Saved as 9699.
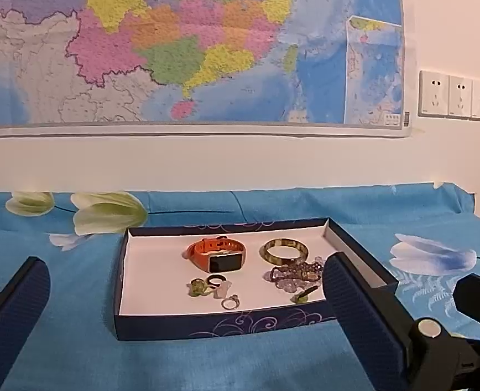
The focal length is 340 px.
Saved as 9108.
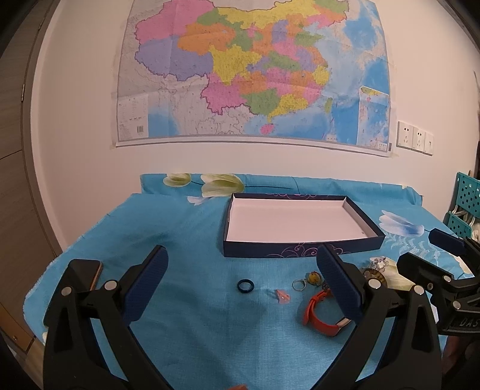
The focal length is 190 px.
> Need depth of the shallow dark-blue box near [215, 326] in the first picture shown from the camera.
297mm from the camera.
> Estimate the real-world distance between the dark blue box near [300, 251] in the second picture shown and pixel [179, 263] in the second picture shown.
It comes to 188mm.
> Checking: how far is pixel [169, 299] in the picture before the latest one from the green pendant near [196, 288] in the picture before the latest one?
Close to 32mm.
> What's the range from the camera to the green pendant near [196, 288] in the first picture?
Its depth is about 358mm.
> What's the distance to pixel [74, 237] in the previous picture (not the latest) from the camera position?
Around 450mm.
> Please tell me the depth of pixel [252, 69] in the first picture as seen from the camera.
507mm from the camera.
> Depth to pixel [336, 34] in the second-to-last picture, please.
Approximately 516mm.
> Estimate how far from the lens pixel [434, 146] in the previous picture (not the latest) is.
It's roughly 632mm from the lens.
